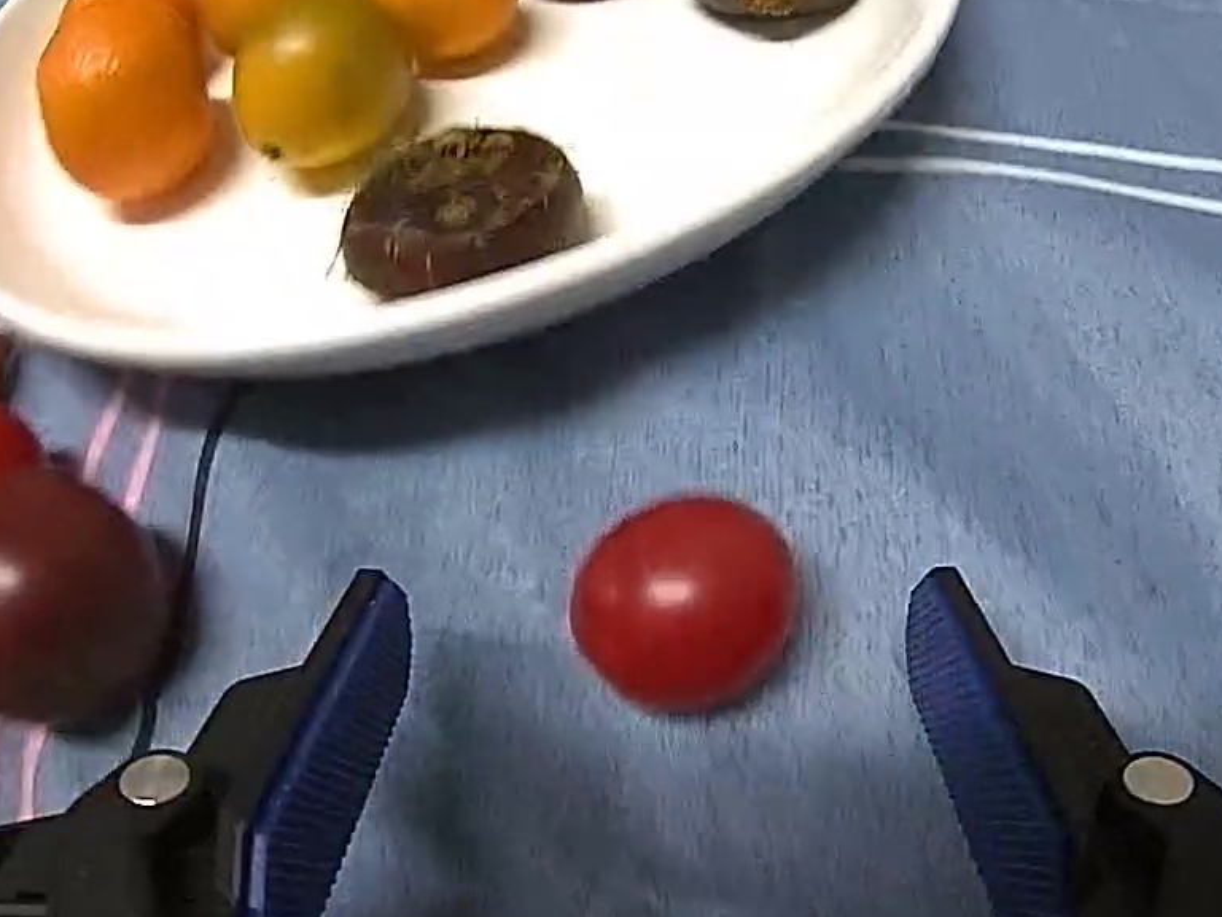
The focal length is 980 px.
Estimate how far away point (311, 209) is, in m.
0.195
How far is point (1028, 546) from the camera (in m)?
0.138
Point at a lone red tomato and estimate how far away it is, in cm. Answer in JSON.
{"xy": [684, 604], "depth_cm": 11.8}
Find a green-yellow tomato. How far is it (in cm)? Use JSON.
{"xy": [319, 75], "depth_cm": 17.7}
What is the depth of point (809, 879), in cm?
11.2
